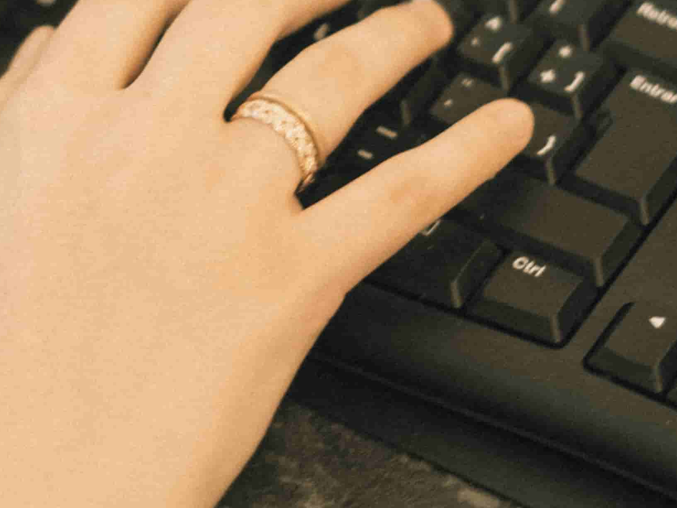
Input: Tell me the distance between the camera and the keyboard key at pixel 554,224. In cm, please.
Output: 66.2 centimeters.
